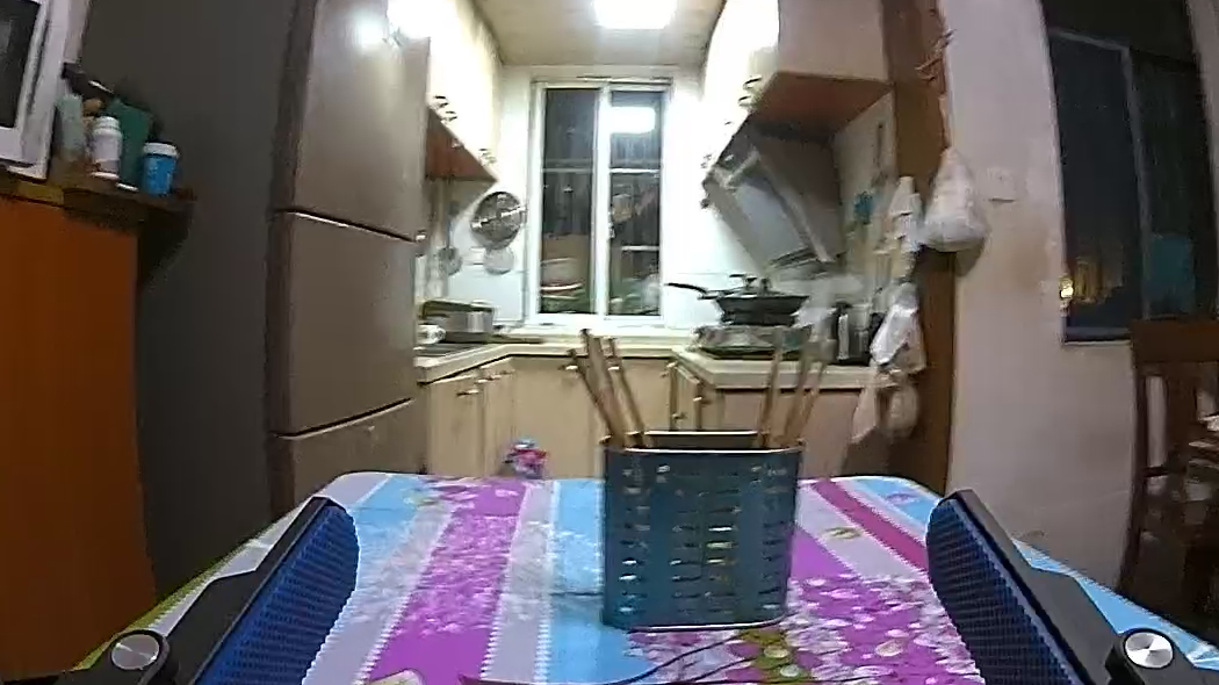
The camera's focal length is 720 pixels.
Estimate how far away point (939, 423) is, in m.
1.71
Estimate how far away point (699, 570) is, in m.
0.49
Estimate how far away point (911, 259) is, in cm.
177.3
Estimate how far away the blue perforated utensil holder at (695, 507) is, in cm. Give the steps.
Real size ≈ 13.9 cm
Edges: (603, 531), (793, 531)
Apparent size = 793 − 603 = 190 px
Depth = focal length × real size ÷ apparent size = 720 × 13.9 ÷ 190 = 52.7 cm
